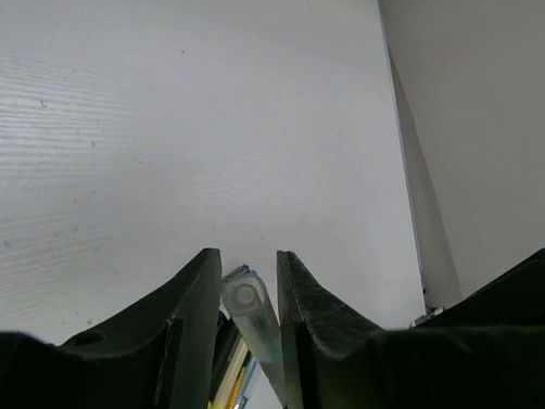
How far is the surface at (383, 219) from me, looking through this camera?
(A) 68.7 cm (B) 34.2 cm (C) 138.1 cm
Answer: A
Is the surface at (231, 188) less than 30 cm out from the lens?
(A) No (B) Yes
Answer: A
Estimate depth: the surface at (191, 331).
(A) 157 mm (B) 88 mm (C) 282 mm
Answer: B
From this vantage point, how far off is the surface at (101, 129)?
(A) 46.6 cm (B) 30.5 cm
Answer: B
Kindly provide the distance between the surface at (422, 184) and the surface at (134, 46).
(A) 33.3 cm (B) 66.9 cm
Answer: B
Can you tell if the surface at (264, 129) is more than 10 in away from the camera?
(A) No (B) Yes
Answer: B
